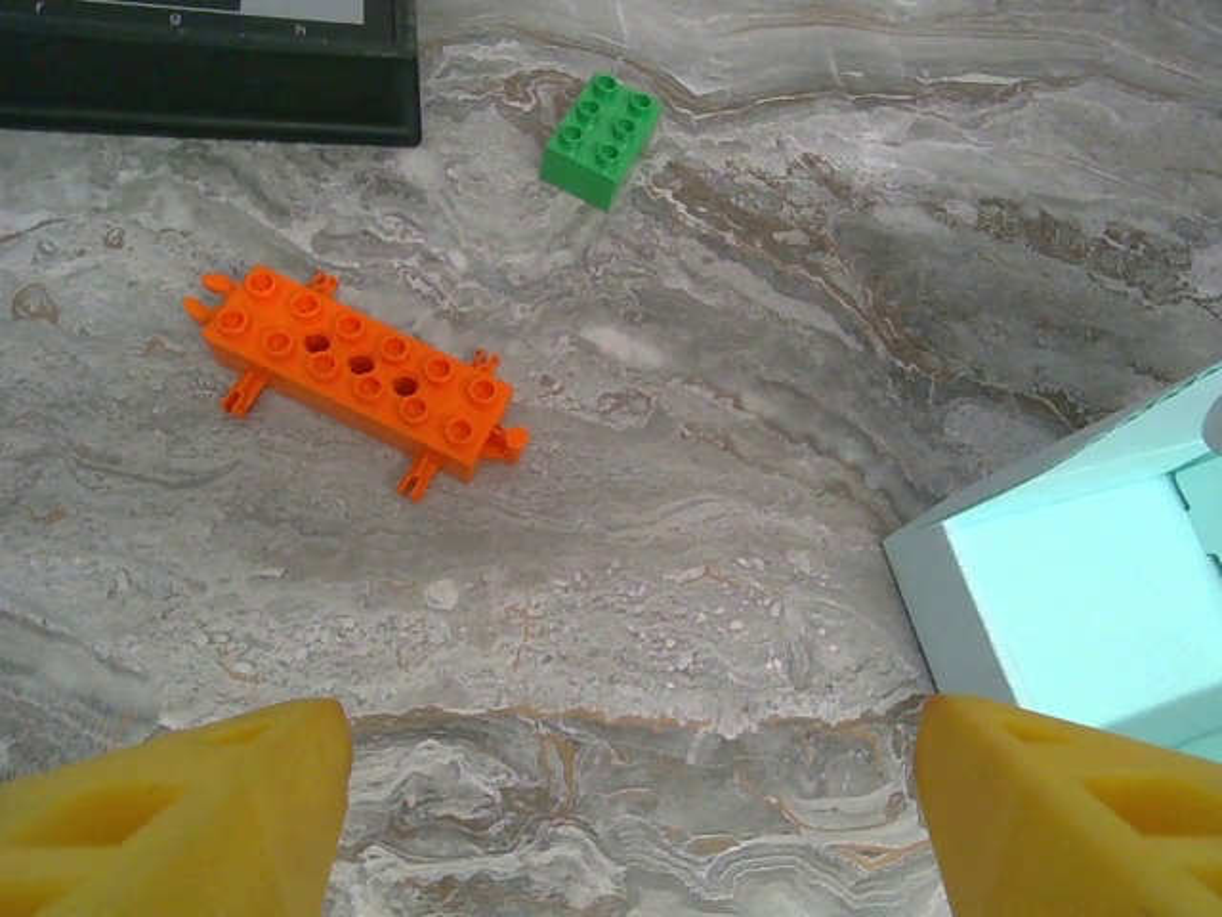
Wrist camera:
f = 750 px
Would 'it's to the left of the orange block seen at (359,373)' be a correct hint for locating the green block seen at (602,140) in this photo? no
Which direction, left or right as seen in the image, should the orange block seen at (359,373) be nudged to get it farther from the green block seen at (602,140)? left
